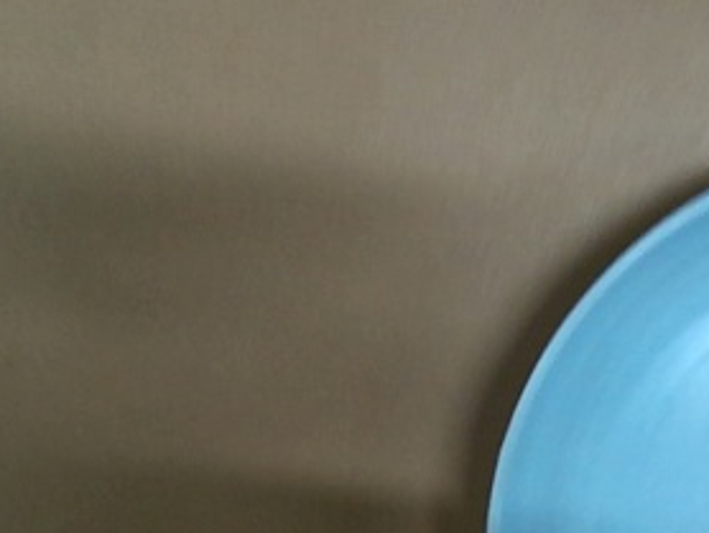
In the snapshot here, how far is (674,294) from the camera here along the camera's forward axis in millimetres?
234

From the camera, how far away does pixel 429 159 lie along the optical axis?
24.8 centimetres

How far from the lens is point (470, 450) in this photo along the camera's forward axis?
0.826ft

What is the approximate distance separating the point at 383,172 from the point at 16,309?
9.6 cm

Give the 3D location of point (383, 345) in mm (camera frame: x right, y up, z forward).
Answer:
(8, -20, 252)

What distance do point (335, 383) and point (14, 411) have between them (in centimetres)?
8.0

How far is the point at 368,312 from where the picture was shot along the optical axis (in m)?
0.252

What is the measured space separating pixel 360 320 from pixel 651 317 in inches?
2.85

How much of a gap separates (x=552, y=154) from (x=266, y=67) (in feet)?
0.234

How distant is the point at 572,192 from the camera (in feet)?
0.806

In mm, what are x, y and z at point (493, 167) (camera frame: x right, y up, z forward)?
(35, 24, 247)

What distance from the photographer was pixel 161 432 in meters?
0.258

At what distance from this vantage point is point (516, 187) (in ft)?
0.809

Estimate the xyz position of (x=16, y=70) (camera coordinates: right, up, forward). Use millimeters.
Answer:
(-77, 44, 254)

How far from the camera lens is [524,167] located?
0.246 metres

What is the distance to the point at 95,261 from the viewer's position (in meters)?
0.256

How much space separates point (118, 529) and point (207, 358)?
51mm
